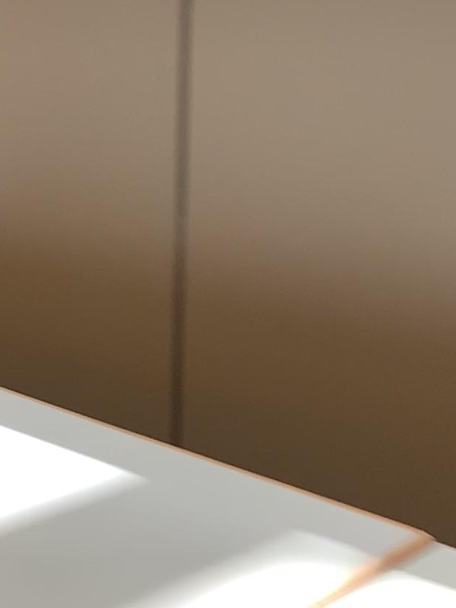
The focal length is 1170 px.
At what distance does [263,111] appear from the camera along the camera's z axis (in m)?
3.17

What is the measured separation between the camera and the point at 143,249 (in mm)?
3534

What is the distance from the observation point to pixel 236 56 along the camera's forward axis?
3203mm

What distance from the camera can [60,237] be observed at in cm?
375

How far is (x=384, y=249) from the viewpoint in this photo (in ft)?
9.85

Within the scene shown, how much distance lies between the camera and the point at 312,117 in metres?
3.08

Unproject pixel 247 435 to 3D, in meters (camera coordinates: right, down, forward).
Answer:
(0.05, 0.38, 3.38)

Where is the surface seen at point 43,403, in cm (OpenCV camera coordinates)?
(-61, 33, 382)

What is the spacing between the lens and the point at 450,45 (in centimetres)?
280

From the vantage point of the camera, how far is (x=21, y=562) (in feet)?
5.99

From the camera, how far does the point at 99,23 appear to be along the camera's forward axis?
3.51 meters

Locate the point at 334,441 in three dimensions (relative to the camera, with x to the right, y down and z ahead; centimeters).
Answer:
(29, 37, 319)
